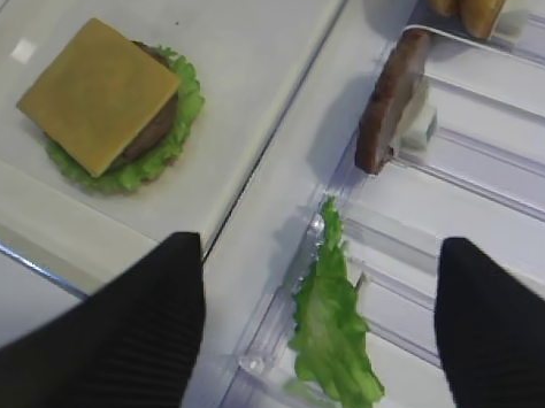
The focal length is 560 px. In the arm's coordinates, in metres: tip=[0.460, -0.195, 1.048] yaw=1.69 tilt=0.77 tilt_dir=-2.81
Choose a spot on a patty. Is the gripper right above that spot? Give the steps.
Patty: pixel (160, 125)
Where the gripper would land: (400, 330)
Offset right in the picture ≈ -0.153 m
Offset up in the picture ≈ 0.128 m
Picture right, in the arm's axes = (cos(yaw), sin(yaw)) = (cos(1.69), sin(1.69)) = (-0.119, 0.993)
Picture up, in the arm's axes = (-sin(yaw), cos(yaw)) = (-0.993, -0.119)
Move = offset right × picture right + offset up × picture up = -0.153 × (-0.119, 0.993) + 0.128 × (-0.993, -0.119) = (-0.109, -0.167) m
New position = tip + move = (0.460, -0.195) + (-0.109, -0.167) = (0.351, -0.362) m
Distance to move = √((-0.109)² + (-0.167)²) = 0.199 m
Lined up (within 0.02 m)? 0.199 ≥ 0.02, so no
